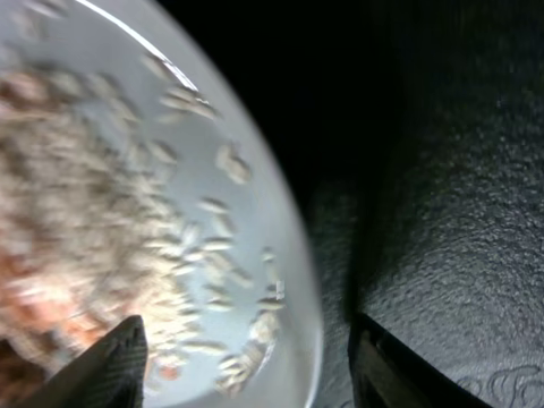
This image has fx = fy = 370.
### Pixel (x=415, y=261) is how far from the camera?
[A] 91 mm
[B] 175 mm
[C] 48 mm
[A]

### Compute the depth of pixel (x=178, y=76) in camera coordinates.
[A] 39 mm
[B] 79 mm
[B]

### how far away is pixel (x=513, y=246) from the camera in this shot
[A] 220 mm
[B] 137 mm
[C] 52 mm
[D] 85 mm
[D]

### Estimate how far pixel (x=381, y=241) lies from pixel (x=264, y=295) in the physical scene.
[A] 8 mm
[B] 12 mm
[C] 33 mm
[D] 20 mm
[C]

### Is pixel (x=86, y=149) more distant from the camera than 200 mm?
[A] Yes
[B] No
[B]

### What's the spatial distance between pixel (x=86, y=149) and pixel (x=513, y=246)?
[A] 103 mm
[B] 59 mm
[A]

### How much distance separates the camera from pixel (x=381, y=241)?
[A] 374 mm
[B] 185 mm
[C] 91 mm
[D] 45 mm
[C]

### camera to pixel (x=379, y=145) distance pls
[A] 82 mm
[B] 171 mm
[A]

